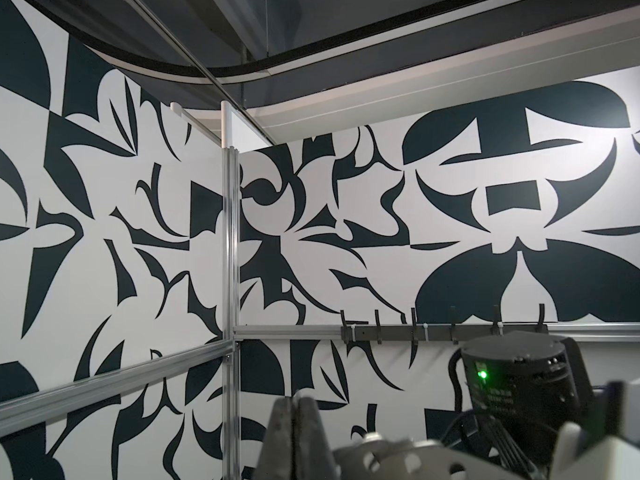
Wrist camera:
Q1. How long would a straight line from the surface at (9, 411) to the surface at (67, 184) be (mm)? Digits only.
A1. 293

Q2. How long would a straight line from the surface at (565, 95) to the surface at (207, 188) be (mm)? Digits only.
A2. 829

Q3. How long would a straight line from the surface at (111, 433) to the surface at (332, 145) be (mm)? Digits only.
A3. 740

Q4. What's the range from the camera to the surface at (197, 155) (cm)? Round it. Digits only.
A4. 77

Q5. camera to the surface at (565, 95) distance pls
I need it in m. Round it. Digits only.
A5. 0.71

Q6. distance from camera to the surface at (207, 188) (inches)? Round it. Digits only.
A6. 32

